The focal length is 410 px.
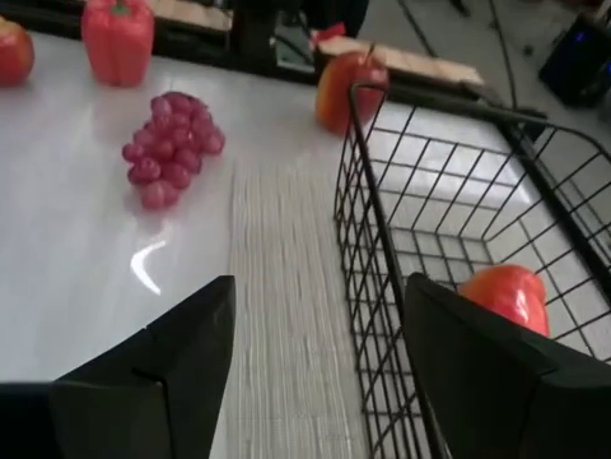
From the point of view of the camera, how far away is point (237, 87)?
49.9 centimetres

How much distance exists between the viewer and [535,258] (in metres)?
0.422

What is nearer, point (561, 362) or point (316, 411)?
point (561, 362)

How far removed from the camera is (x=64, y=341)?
248 millimetres

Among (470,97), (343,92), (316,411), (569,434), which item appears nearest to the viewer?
(569,434)

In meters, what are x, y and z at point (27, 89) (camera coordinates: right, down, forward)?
(-0.277, -0.139, 0.397)

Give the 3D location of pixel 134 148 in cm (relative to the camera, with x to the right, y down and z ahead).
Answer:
(-13.8, -6.5, 32.5)

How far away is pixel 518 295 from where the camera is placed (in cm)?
29.0

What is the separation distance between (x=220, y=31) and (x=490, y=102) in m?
0.394

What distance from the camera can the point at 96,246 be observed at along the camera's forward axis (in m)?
0.299

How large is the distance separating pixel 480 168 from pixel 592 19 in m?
3.325

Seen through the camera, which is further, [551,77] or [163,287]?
[551,77]

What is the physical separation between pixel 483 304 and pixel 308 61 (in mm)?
392

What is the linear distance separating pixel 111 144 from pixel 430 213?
1.046 ft

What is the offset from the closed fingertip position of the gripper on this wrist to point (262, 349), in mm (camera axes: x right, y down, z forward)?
(-36, 63, 170)

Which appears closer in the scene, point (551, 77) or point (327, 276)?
point (327, 276)

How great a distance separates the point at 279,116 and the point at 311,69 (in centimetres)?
10.7

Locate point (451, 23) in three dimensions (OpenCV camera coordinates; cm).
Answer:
(123.4, -174.6, 352.5)

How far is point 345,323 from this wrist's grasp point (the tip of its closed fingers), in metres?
0.210

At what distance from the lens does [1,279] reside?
26.3 centimetres

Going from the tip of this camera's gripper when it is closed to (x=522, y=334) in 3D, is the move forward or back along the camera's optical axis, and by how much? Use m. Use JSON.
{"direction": "back", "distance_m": 0.036}

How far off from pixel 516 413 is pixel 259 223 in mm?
303

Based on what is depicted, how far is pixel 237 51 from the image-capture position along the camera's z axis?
51.7 centimetres

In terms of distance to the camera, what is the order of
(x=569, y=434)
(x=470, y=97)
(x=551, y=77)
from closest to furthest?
(x=569, y=434)
(x=470, y=97)
(x=551, y=77)

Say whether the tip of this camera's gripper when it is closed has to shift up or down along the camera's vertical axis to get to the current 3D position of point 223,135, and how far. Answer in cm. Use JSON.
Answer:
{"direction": "up", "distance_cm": 10.7}

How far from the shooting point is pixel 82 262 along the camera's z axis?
28.8 cm

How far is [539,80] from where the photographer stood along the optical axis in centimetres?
329.1
